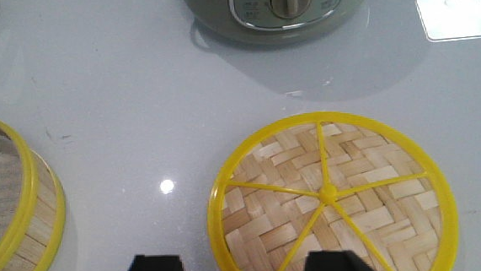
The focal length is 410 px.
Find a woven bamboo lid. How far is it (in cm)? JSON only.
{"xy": [329, 181], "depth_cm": 37.2}
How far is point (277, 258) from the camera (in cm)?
35.2
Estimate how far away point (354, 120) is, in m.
0.426
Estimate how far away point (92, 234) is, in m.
0.416
